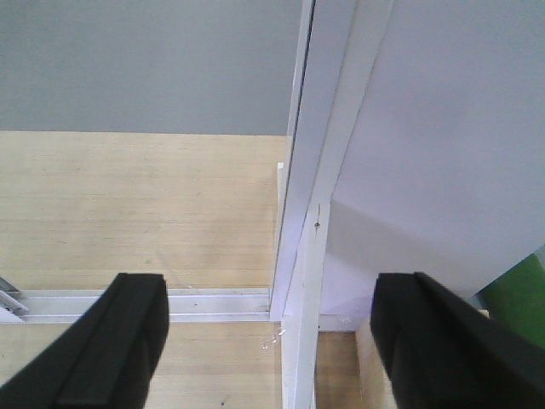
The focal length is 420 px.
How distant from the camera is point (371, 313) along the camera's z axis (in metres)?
0.15

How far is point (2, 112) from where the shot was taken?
1.38m

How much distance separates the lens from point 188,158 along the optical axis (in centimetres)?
127.0

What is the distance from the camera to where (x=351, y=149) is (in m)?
0.47

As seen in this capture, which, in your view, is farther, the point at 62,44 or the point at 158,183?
the point at 62,44

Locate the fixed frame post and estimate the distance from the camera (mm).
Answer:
[319, 170], 490 mm

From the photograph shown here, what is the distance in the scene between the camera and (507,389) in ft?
0.24

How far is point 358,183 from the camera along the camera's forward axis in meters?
0.52

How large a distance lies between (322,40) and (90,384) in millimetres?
300

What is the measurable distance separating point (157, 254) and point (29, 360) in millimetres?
355

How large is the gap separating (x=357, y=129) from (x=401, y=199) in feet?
0.54

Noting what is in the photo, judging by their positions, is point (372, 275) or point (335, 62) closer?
point (335, 62)

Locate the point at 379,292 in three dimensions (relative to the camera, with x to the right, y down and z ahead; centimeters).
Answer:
(3.0, 2.9, 11.8)

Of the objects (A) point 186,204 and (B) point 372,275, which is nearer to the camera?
(B) point 372,275

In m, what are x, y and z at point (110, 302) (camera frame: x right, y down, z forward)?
(-0.040, 0.028, 0.105)

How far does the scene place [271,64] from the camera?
1.57m

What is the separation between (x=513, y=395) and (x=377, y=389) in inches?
33.18

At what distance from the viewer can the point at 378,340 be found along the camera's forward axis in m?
0.13
